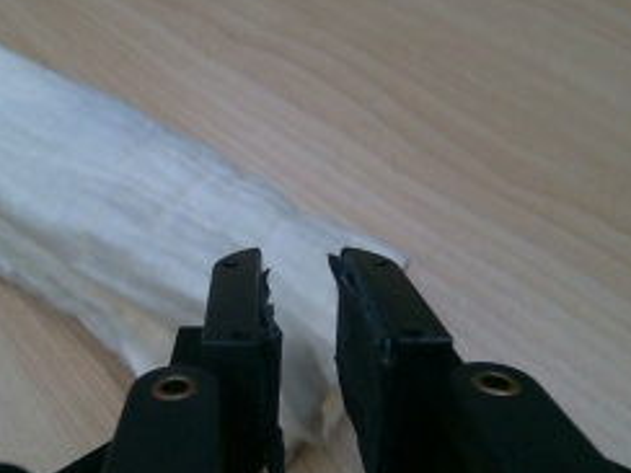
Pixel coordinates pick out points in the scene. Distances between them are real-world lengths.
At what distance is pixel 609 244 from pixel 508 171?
0.129 feet

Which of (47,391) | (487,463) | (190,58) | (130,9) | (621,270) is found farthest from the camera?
(130,9)

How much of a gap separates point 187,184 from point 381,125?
0.082m

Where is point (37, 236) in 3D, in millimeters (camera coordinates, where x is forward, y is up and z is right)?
(172, 0, -89)

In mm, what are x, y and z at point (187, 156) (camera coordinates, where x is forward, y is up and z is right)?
(182, 26, -42)

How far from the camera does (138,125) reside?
0.195 meters

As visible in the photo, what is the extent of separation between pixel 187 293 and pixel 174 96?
10.5 centimetres

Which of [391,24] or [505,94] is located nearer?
[505,94]

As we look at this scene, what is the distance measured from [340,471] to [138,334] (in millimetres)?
67

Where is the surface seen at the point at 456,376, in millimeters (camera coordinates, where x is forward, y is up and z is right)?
(70, -17, 17)

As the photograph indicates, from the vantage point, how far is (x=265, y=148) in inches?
8.25

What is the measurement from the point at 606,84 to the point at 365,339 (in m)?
0.198

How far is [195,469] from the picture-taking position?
0.177ft

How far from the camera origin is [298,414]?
13.2 cm

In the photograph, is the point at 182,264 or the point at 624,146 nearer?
the point at 182,264

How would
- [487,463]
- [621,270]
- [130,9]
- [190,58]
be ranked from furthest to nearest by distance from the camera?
[130,9], [190,58], [621,270], [487,463]

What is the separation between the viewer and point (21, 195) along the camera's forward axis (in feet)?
0.575

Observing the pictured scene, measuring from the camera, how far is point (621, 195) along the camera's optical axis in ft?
0.650

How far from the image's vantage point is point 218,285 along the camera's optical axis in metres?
0.088

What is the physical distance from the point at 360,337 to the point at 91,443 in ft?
0.325

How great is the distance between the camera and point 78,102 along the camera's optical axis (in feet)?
0.665

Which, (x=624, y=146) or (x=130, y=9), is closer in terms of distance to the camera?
(x=624, y=146)

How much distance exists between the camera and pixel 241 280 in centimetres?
9.0
